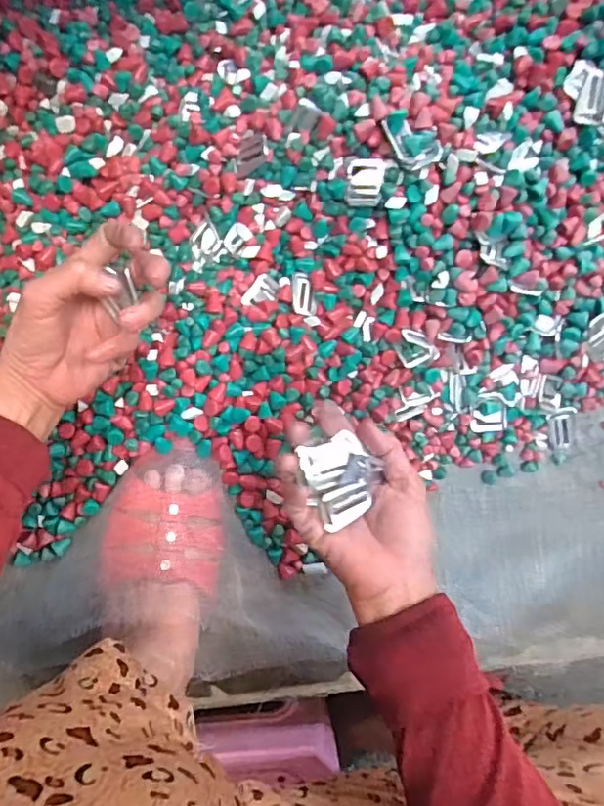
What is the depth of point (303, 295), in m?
0.474
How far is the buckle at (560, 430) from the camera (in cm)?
51.5
